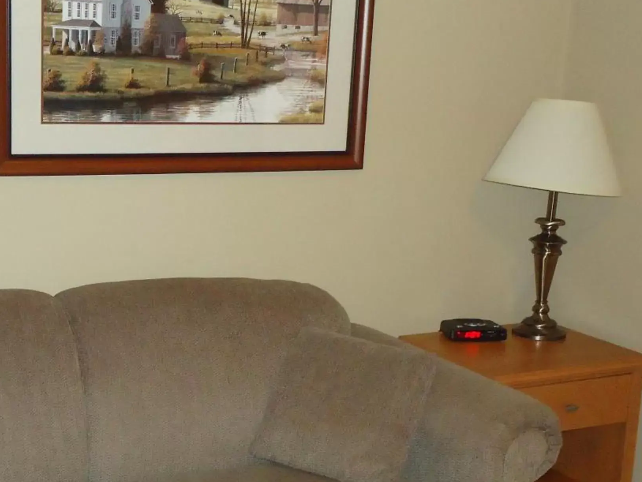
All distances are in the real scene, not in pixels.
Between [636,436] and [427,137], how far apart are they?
1.16 meters

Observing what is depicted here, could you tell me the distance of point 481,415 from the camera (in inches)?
104

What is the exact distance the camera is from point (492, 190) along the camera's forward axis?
12.1 feet

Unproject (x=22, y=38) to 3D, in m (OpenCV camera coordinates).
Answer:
(-0.79, -0.53, 2.76)

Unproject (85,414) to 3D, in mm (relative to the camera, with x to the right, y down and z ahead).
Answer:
(-594, 437, 2617)

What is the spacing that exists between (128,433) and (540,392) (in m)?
1.24

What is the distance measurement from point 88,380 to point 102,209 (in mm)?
551

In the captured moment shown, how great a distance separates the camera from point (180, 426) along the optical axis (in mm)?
2702

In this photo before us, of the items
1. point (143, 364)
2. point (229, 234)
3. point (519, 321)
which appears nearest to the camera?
point (143, 364)

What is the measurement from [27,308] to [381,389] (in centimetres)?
93

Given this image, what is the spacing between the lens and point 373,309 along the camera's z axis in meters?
3.50

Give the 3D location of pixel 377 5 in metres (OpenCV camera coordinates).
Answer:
(0.17, -0.73, 3.34)

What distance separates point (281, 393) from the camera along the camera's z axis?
9.20ft

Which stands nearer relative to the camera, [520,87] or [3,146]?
[3,146]

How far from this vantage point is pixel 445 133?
3.54 m

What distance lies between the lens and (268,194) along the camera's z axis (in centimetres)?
324

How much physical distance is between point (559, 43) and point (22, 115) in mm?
1901

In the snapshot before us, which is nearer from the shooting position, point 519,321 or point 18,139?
point 18,139

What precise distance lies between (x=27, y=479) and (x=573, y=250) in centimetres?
208

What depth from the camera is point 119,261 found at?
9.92 ft

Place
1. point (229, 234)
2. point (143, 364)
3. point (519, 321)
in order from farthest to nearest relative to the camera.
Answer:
point (519, 321) > point (229, 234) > point (143, 364)

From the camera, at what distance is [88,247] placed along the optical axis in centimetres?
297
